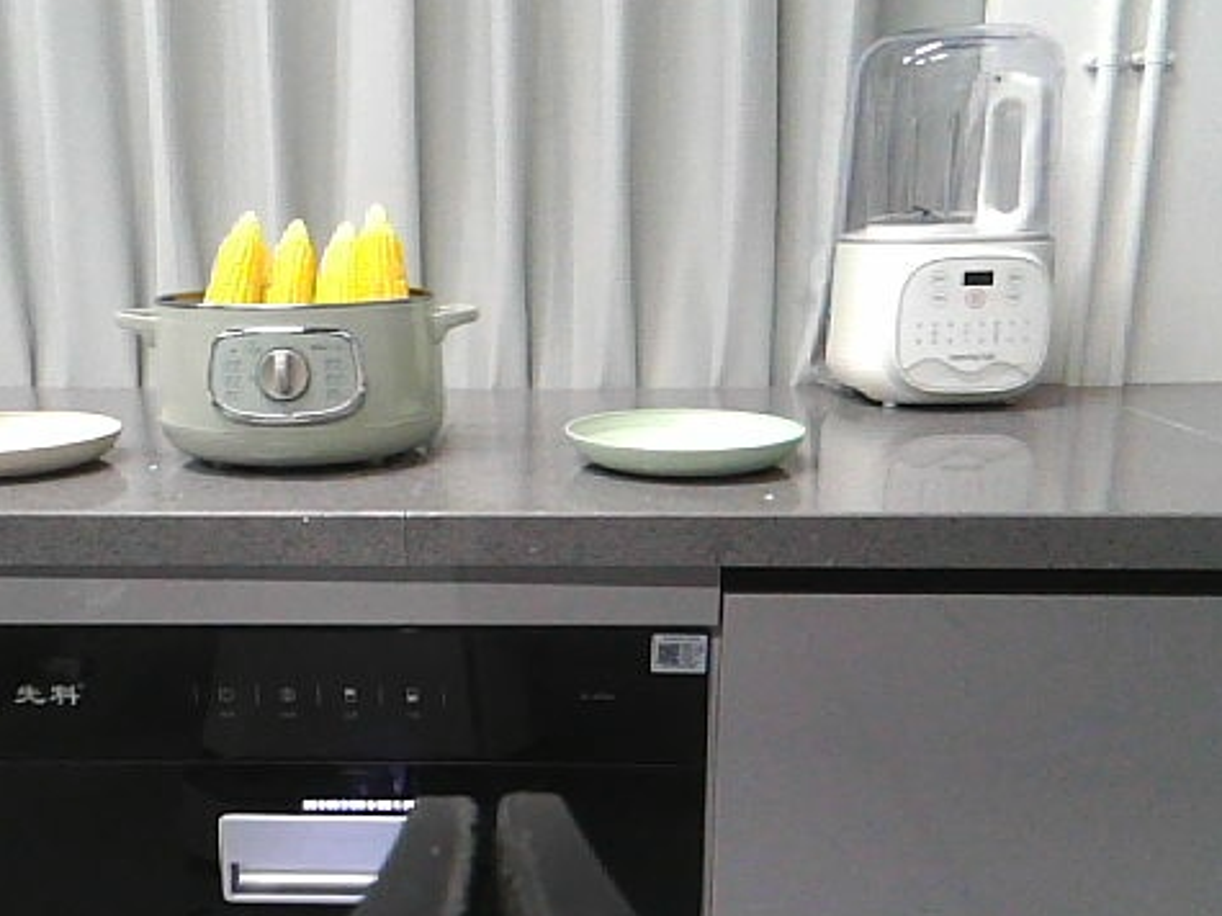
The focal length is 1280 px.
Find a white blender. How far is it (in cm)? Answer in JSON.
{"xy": [945, 230], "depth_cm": 128.8}
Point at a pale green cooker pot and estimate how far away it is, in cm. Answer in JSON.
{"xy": [289, 382], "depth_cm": 98.5}
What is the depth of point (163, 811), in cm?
100.5
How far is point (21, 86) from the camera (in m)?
1.485
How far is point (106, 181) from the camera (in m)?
1.496
